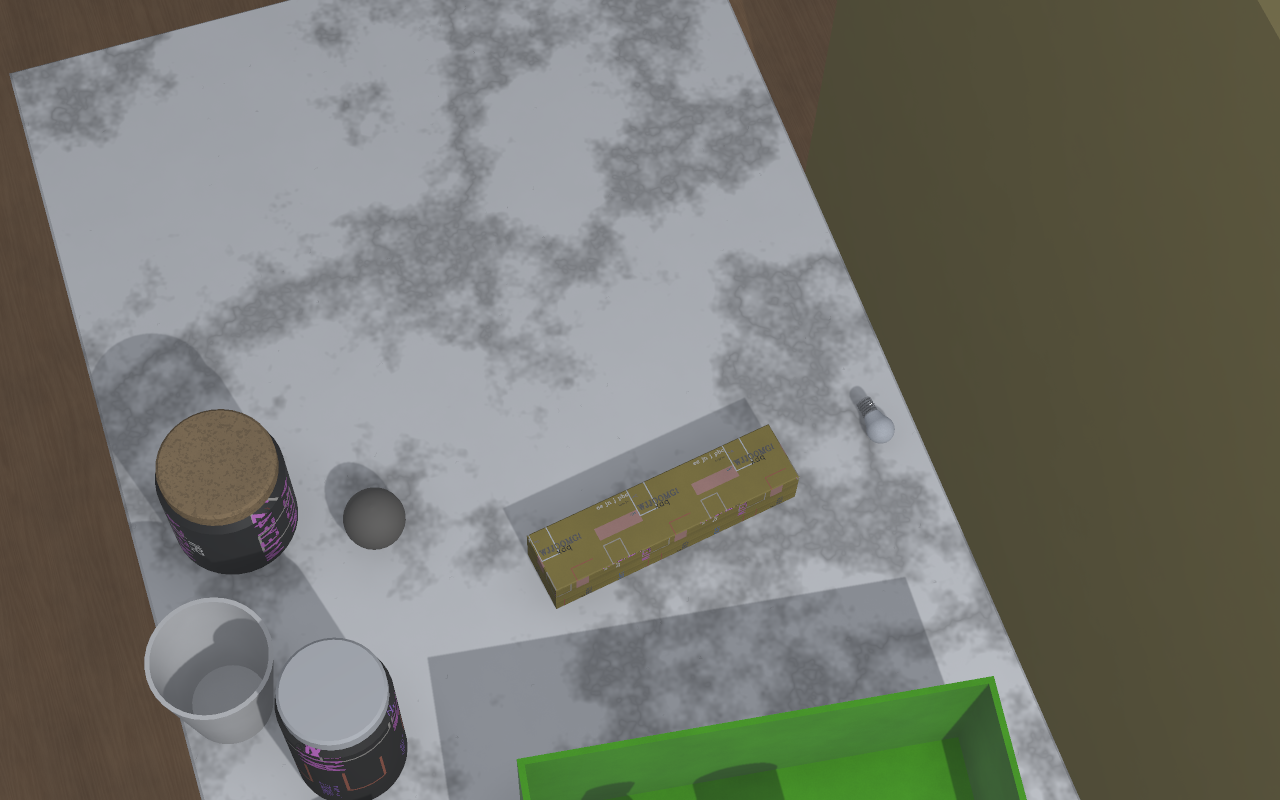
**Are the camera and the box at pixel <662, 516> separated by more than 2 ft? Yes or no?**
Yes.

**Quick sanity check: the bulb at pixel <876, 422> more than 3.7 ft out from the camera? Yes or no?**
Yes.

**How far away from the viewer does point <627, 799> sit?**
4.6 ft.

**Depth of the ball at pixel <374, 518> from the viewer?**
4.7 ft.

